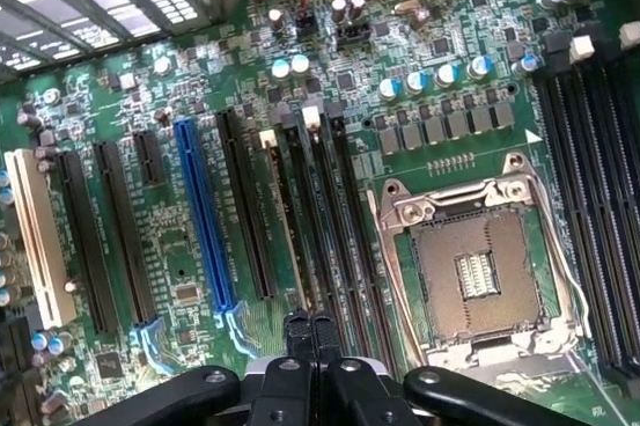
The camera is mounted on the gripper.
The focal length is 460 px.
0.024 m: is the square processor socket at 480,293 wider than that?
Yes
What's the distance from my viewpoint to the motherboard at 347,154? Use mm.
206
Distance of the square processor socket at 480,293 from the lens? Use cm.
20.7
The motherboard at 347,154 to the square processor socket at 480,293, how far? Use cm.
8.8
